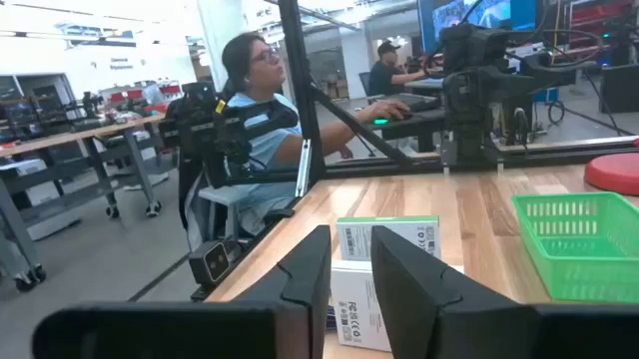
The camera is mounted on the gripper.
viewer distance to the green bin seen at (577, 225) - 407 millimetres.
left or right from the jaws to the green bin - Right.
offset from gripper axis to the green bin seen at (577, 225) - 316 millimetres right and 140 millimetres down.
